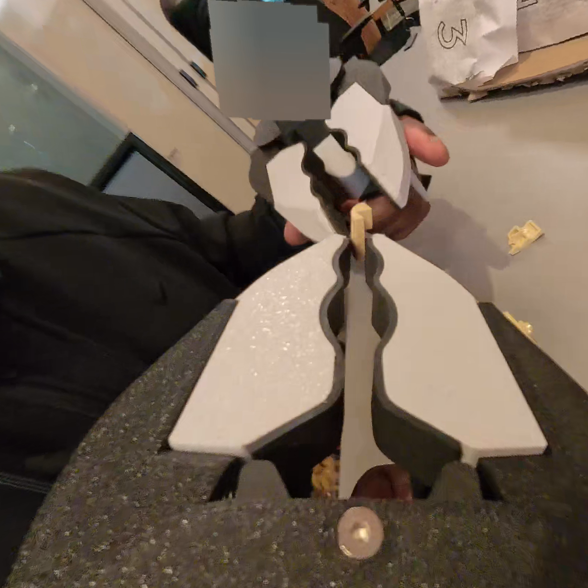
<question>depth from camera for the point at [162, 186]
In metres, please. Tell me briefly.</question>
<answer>The point at [162, 186] sits 0.843 metres from the camera.</answer>
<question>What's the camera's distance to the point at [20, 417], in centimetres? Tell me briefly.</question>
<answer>The point at [20, 417] has a depth from the camera of 23.6 centimetres.</answer>
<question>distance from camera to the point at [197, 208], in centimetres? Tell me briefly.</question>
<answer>Along the camera's viewing axis, the point at [197, 208] is 86.3 centimetres out.</answer>
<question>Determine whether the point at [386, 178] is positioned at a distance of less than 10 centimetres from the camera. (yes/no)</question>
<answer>No.</answer>
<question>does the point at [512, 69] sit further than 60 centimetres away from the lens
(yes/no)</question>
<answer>No.</answer>
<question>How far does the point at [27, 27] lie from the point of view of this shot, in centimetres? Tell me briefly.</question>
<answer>The point at [27, 27] sits 237.0 centimetres from the camera.</answer>
